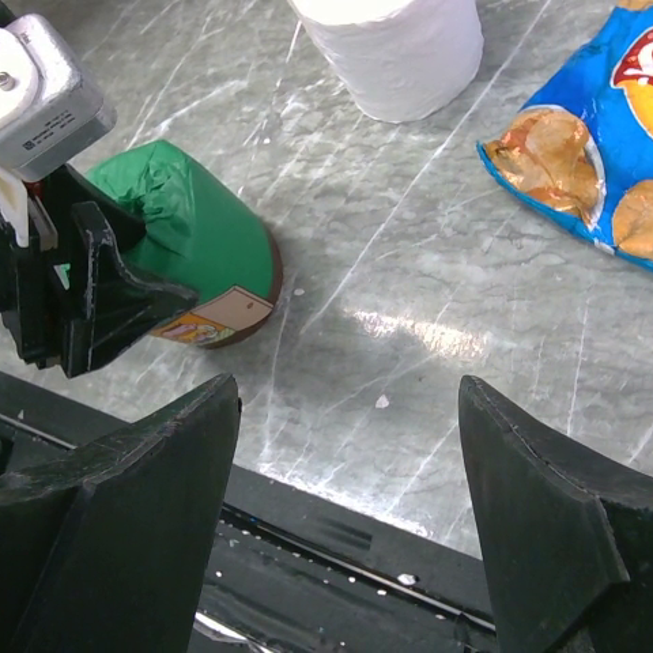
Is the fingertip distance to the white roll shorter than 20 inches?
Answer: Yes
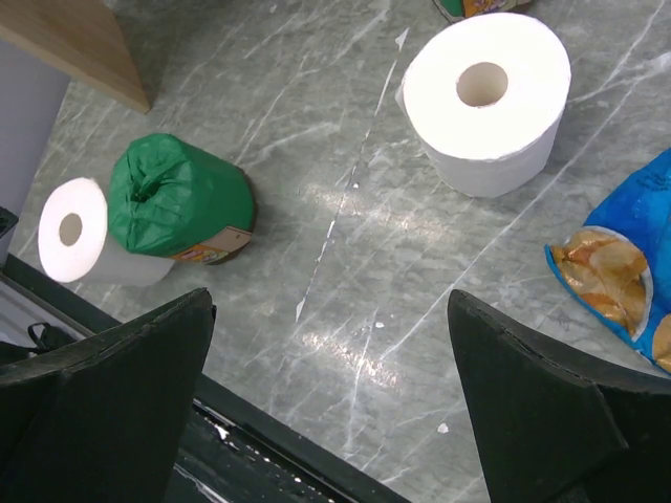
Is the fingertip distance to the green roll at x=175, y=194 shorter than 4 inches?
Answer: No
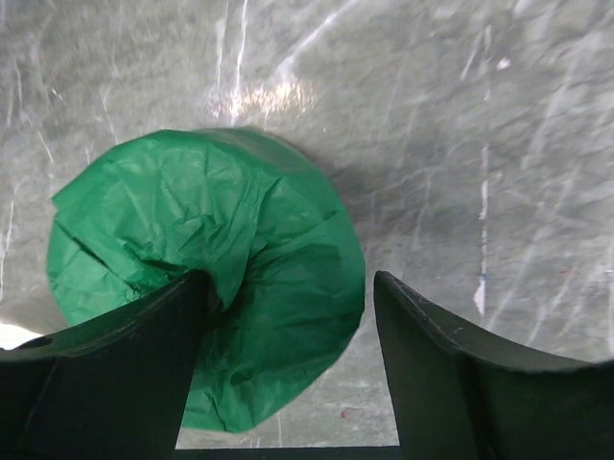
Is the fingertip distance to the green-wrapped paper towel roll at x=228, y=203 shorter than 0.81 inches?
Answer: No
